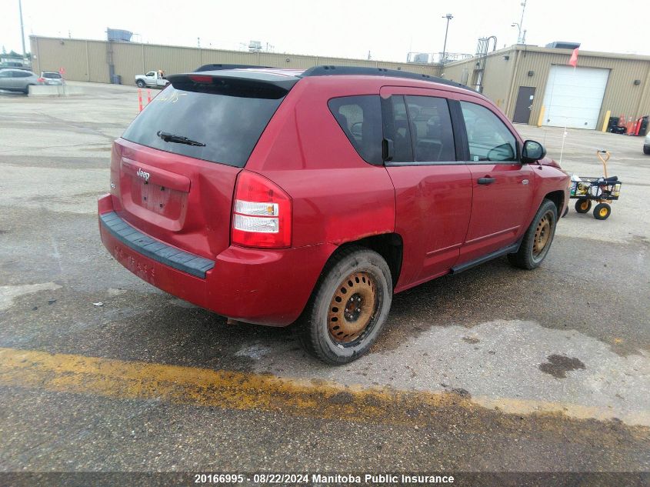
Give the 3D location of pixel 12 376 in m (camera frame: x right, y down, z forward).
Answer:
(-1.82, 0.78, 2.71)

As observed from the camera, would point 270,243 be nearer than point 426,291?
Yes

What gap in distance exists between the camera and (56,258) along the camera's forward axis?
447 centimetres

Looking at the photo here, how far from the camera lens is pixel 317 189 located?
2.57 meters

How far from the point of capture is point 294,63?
169 feet

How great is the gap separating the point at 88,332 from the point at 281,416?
1.59 m

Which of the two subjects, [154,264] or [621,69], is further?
[621,69]

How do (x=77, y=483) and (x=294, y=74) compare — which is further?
(x=294, y=74)

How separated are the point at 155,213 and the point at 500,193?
2775 millimetres

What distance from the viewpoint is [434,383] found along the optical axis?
2.91 m

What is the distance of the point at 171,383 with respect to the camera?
2.73 meters

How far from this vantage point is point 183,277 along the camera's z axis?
2.59 m

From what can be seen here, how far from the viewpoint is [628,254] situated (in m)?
5.82

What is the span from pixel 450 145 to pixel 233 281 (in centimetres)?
204

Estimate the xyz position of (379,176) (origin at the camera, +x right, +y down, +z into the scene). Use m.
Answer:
(0.34, -0.42, 2.92)

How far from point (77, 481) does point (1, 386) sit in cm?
96

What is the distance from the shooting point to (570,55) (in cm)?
3225

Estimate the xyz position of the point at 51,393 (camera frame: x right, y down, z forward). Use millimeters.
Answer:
(-1522, 834, 2588)

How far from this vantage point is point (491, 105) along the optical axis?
13.7 feet

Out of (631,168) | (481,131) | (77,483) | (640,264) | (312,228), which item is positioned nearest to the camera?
(77,483)

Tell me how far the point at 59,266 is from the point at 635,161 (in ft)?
59.6

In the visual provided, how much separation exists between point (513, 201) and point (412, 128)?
1481 millimetres

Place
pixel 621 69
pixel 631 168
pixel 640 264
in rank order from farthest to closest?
pixel 621 69 → pixel 631 168 → pixel 640 264
